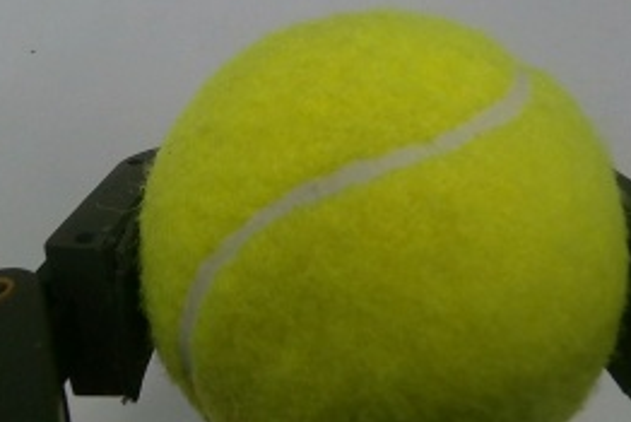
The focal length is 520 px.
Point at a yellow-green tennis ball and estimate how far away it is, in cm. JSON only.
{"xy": [384, 239], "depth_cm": 5.5}
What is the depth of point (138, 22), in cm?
20.6
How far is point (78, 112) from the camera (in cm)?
19.2
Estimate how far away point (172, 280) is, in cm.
6.4
